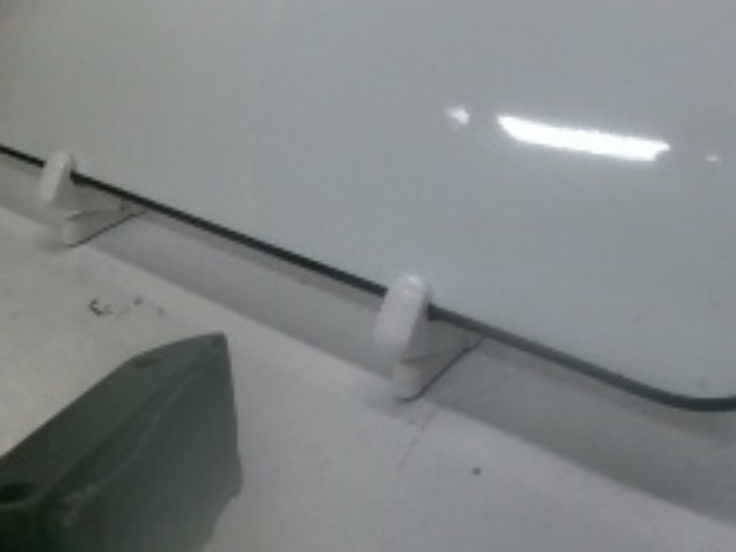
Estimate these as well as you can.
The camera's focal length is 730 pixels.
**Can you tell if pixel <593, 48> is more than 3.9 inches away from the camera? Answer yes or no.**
Yes

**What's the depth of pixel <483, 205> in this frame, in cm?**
19.3 centimetres

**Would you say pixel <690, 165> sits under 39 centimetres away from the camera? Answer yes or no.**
Yes

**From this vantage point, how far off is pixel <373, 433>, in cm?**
20.4 centimetres

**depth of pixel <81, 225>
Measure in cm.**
31.0 centimetres

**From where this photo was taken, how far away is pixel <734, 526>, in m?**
0.158 metres

